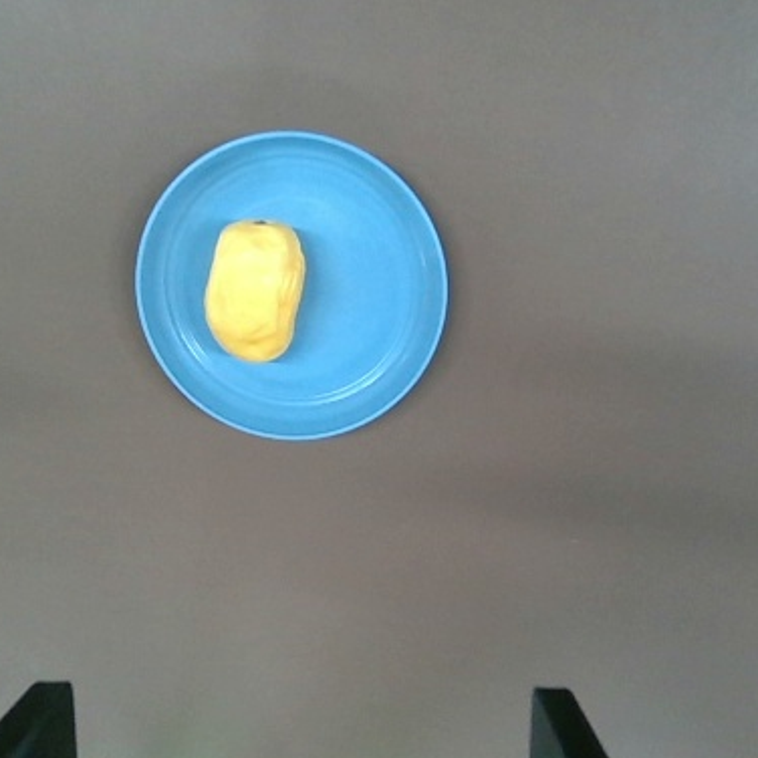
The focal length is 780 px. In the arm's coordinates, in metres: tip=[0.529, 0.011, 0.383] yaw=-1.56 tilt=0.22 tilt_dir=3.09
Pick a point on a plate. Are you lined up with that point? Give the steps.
Plate: pixel (371, 311)
Going straight down, the gripper lands at: (346, 321)
Offset right in the image ≈ 0.017 m
Offset up in the image ≈ 0.007 m
Image right, in the arm's axes = (cos(yaw), sin(yaw)) = (cos(-1.56), sin(-1.56)) = (0.011, -1.000)
Image up, in the arm's axes = (-sin(yaw), cos(yaw)) = (1.000, 0.011)
Move = offset right × image right + offset up × image up = 0.017 × (0.011, -1.000) + 0.007 × (1.000, 0.011) = (0.007, -0.017) m
Target = tip + move = (0.529, 0.011) + (0.007, -0.017) = (0.536, -0.006) m
Distance to move = √(0.007² + (-0.017)²) = 0.018 m
Lined up (within 0.02 m)? 0.018 < 0.02, so yes
